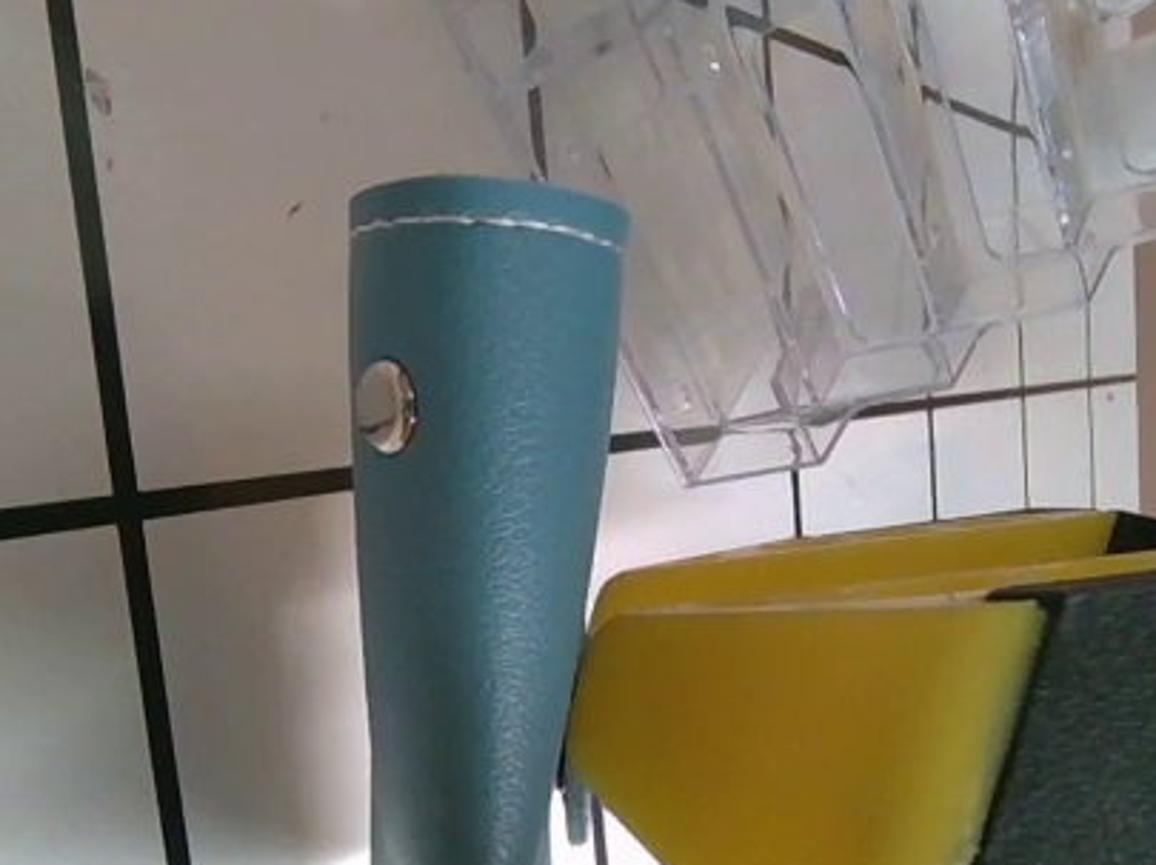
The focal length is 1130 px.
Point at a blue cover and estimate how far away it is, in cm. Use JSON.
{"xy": [486, 281], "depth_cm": 7.7}
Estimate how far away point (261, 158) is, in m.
0.171
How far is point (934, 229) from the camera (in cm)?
24.4
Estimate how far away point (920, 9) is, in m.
0.359
